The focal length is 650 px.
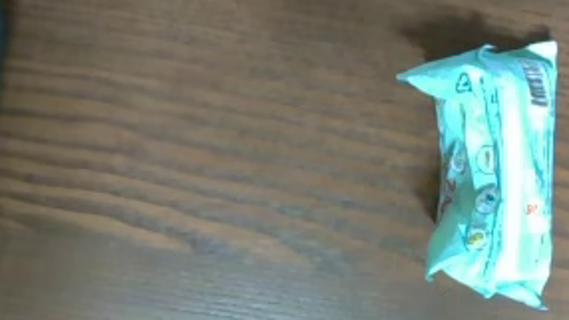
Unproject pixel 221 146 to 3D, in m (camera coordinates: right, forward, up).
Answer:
(-0.029, 0.323, 0.007)

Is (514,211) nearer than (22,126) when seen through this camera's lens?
Yes

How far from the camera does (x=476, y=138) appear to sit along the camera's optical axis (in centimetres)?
27.7

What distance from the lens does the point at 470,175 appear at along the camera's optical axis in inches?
11.04

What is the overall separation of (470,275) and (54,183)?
0.662 feet

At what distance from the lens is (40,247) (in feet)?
1.076

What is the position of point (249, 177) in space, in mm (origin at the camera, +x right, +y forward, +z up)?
(-16, 321, -9)

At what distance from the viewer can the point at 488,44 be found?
314mm

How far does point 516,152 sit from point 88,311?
0.704 ft

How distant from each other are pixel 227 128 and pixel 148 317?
0.099m

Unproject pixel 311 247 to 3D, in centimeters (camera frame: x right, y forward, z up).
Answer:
(1.4, 31.8, -4.3)

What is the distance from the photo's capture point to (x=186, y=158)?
324mm

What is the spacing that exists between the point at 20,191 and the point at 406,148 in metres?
0.188

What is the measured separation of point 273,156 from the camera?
321 mm

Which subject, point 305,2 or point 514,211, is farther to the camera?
point 305,2

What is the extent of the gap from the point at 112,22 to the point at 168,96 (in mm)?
46

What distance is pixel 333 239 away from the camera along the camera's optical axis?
317mm

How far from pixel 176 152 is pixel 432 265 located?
136 mm

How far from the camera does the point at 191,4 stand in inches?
12.85

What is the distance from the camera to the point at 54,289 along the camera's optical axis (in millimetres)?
327
